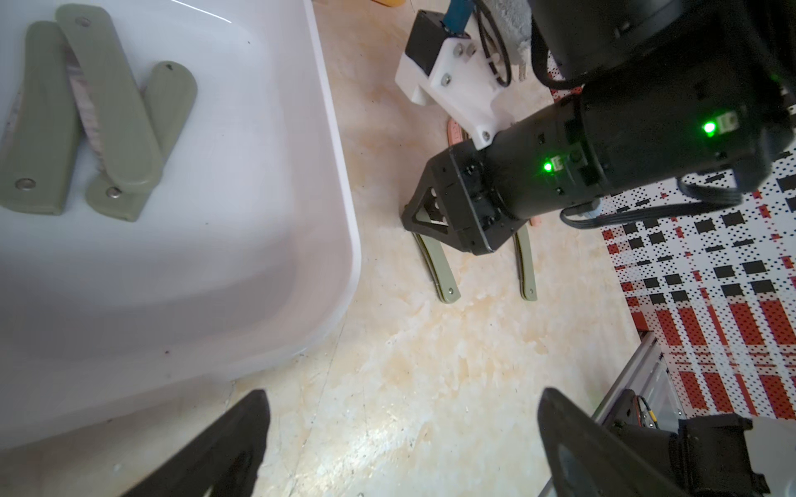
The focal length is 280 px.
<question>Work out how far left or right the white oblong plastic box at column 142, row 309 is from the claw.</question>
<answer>From here, 136 millimeters left.</answer>
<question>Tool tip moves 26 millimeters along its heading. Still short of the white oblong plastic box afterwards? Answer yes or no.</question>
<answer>yes</answer>
